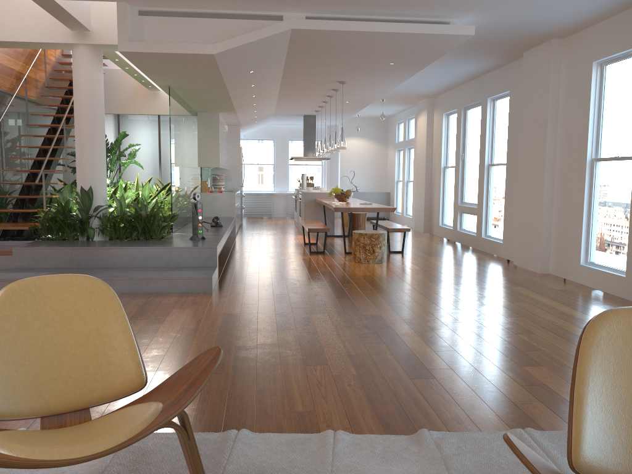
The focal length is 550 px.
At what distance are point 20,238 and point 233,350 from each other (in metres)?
4.32

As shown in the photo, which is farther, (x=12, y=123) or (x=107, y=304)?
(x=12, y=123)

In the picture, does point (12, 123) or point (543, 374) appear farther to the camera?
point (12, 123)

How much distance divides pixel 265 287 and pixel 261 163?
33.1 ft

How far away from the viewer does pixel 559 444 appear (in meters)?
2.33

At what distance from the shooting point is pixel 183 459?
7.12ft

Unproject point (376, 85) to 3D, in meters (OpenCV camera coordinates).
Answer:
(0.93, -2.32, 8.39)

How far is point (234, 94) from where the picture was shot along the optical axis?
7810 mm

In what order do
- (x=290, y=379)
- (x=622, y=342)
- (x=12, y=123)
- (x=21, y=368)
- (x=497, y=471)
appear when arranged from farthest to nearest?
(x=12, y=123) > (x=290, y=379) > (x=497, y=471) > (x=21, y=368) > (x=622, y=342)

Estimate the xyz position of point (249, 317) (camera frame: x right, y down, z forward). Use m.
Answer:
(-0.54, 0.64, 4.38)

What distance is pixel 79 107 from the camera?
6.19 m

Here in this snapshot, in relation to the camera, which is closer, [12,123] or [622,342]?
[622,342]

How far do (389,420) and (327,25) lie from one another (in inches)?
155

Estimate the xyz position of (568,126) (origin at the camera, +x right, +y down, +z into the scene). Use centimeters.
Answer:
(283, -123, 613)

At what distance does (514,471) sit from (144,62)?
5.06m

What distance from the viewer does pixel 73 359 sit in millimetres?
2013

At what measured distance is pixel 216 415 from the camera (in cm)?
258

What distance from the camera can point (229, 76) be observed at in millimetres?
6471

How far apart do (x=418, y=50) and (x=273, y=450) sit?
16.4ft

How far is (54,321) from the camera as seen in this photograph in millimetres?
2042

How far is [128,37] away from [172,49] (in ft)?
1.37

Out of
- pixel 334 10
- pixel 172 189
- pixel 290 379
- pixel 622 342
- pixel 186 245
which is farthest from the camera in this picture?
pixel 172 189

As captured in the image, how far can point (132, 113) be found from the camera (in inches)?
406
